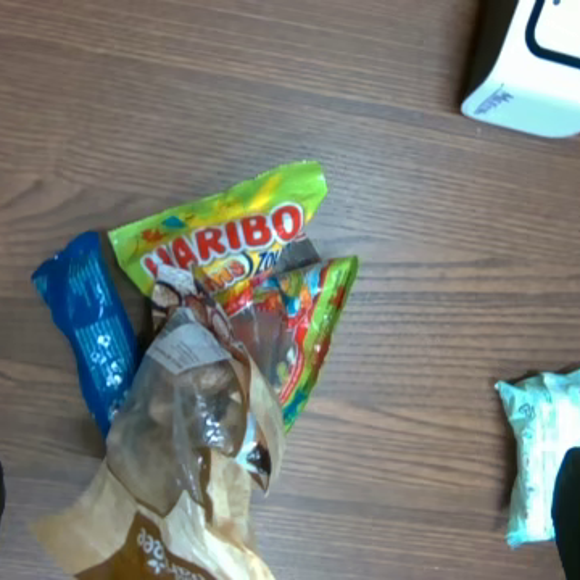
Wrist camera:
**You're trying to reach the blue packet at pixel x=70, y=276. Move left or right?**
Left

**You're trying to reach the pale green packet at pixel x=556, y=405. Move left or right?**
Right

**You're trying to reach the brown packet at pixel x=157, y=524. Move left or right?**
Left

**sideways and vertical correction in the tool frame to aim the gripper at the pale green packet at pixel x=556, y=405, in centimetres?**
Right by 19.9 cm; down by 15.8 cm

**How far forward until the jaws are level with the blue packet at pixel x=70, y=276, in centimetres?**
About 20.4 cm

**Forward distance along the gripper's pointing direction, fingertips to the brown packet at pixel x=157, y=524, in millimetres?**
About 119 mm

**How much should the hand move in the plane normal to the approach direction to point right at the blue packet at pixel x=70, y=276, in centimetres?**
Left by 11.6 cm; down by 5.3 cm

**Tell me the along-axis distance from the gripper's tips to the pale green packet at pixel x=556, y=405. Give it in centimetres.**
About 22.1 cm

